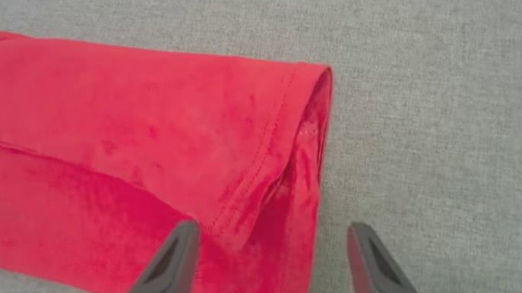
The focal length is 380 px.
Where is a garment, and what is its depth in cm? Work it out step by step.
Pixel: (10, 151)
Opposite edges: (31, 275), (60, 40)
Size in the image = √((60 - 31)² + (275 - 40)²) = 237 px
Actual size ≈ 13.4 cm
Distance = focal length · actual size / size in the image = 380 · 13.4 / 237 = 21.5 cm
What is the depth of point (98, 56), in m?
0.211
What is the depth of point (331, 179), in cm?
18.6
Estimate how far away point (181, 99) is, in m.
0.189
